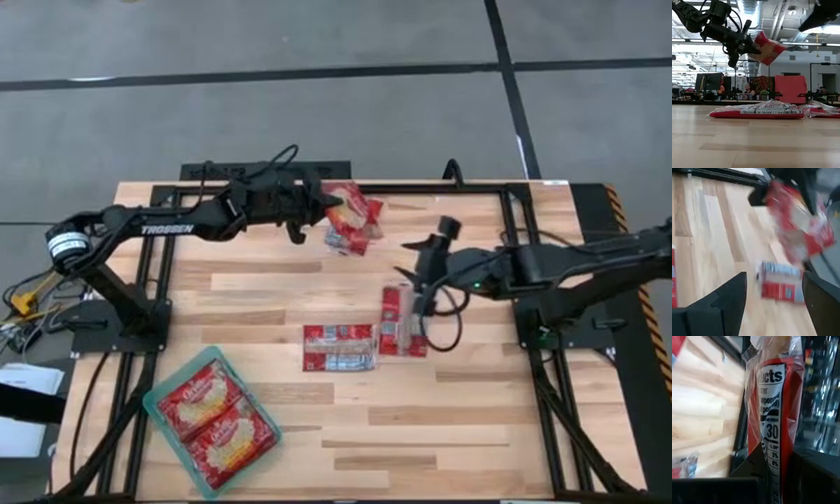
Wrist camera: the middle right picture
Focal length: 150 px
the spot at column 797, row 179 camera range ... 24 centimetres
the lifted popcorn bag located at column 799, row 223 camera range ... 24 centimetres
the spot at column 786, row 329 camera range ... 33 centimetres
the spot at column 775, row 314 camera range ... 35 centimetres
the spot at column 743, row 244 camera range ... 45 centimetres
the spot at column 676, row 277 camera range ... 32 centimetres
